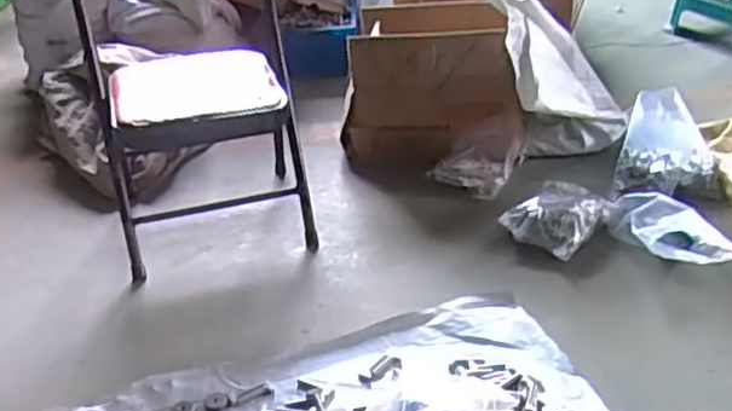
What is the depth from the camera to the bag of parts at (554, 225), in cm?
129.4
